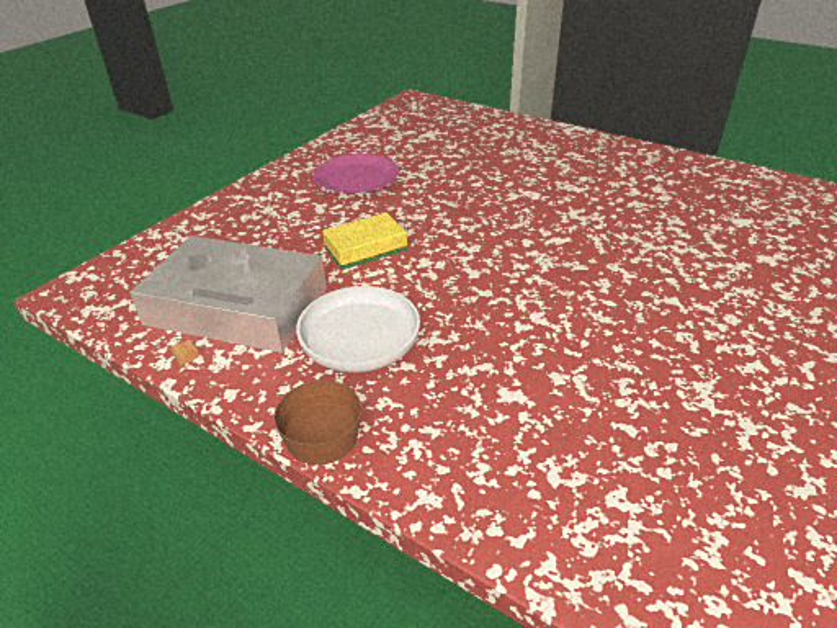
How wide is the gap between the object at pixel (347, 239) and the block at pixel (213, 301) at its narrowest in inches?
1.6
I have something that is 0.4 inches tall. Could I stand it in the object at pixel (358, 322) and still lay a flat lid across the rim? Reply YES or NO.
YES
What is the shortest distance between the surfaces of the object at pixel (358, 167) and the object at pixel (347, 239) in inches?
3.7
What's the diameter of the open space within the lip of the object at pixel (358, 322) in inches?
4.9
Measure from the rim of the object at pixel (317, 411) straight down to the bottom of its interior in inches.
1.1
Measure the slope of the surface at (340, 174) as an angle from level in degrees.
2
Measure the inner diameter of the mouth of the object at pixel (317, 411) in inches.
3.0
